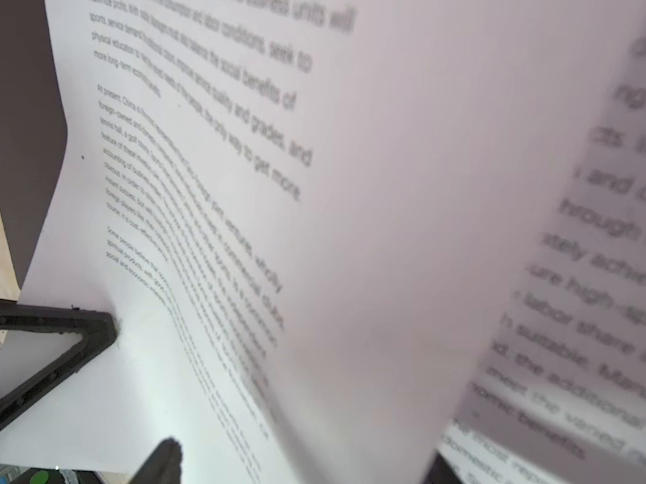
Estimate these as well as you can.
1. Is it the case that the surface at <170, 150> lies farther from the camera than the surface at <620, 349>?
(A) Yes
(B) No
A
2. Is it the case that the surface at <642, 151> lies farther from the camera than the surface at <562, 432>?
(A) Yes
(B) No
B
3. Is it the case that the surface at <176, 146> lies farther from the camera than the surface at <574, 428>?
(A) No
(B) Yes
B
4. What distance separates the surface at <50, 369> from the surface at <176, 146>?
(A) 12.7 cm
(B) 18.0 cm
A
5. What distance is the surface at <50, 369> from the camera at?
(A) 4.5 cm
(B) 7.2 cm
(C) 11.3 cm
(D) 18.0 cm
D
6. The surface at <170, 150> from the surface at <642, 151>, distance?
(A) 8.1 cm
(B) 11.8 cm
B
